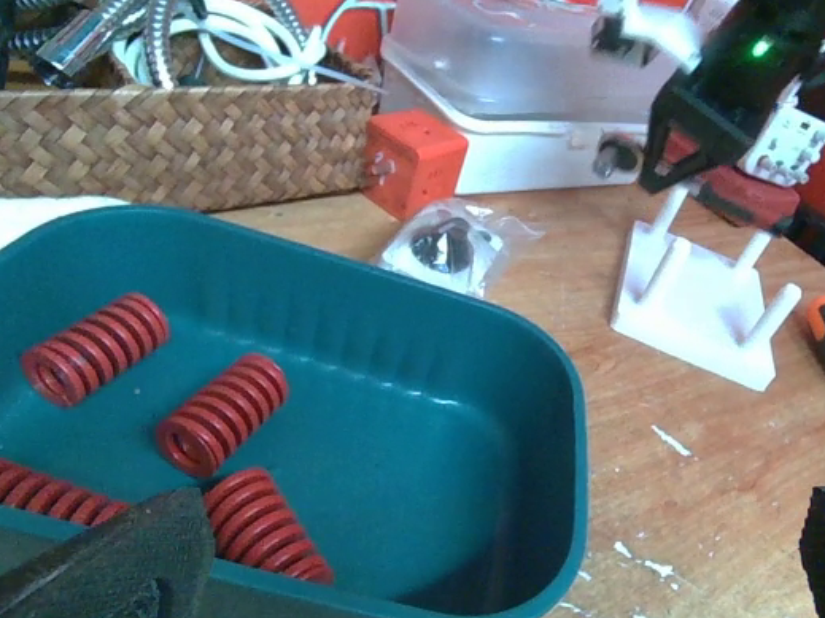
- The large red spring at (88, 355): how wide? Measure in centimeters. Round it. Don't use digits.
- three centimetres
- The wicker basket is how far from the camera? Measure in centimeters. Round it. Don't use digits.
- thirty-six centimetres
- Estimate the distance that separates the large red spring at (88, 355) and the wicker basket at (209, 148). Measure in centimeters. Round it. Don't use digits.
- fifteen centimetres
